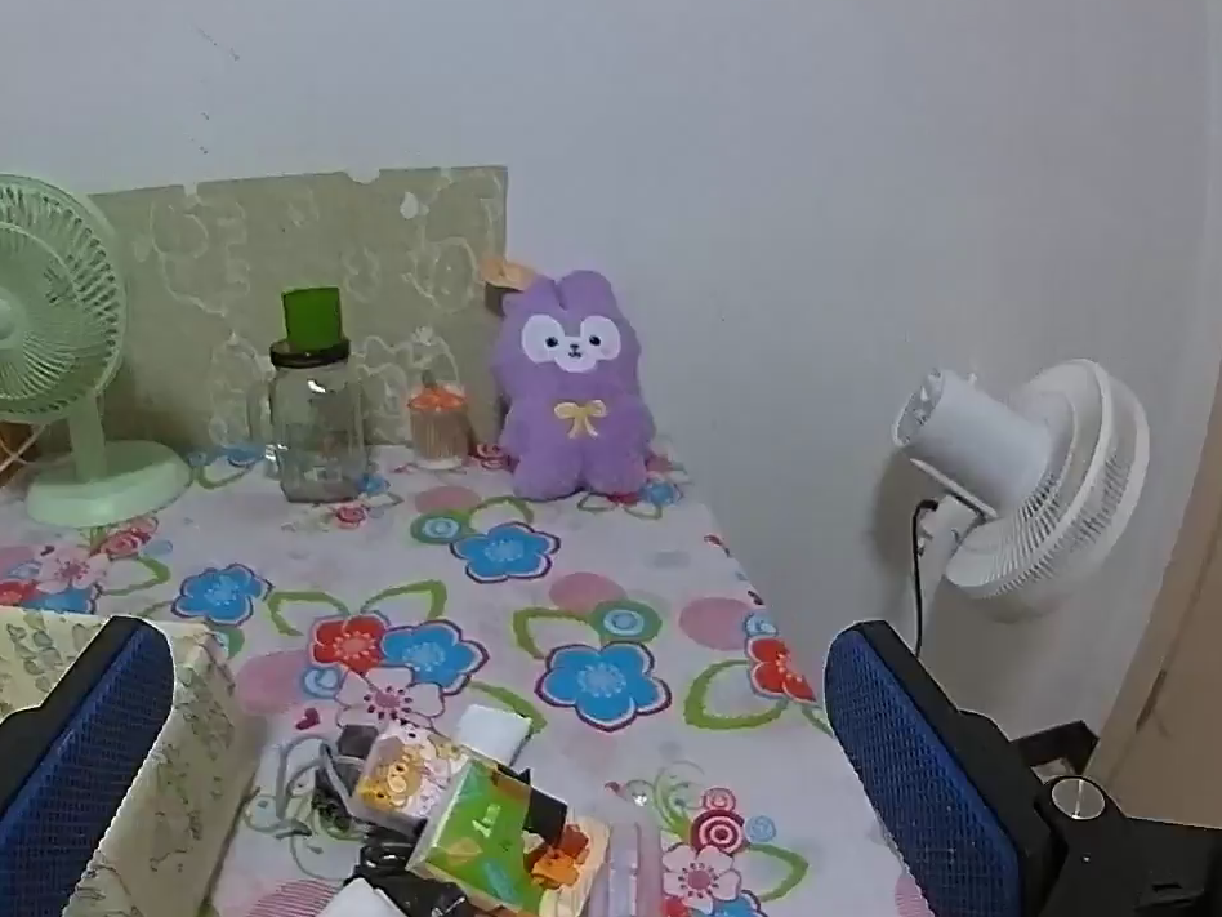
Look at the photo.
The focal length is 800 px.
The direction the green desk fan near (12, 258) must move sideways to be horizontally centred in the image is right.
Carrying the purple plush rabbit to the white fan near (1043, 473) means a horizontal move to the right in the frame.
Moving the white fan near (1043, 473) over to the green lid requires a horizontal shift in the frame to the left.
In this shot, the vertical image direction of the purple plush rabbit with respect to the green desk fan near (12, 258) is down.
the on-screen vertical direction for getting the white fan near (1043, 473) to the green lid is up
